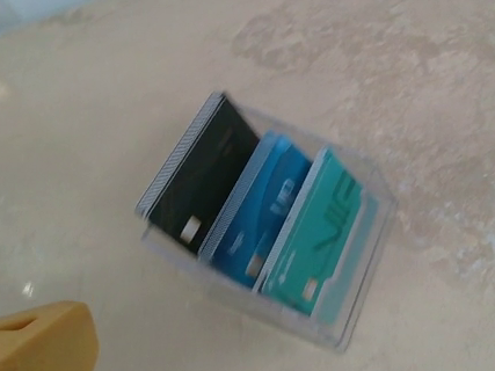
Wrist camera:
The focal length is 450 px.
What forward distance along the gripper's pointing direction separates the fingertips from the teal credit card located at (307, 274)? Use inches. ~5.1 in
How far left or right of the fingertips is the teal credit card located at (307, 274)? Use inches. left 0.1 in
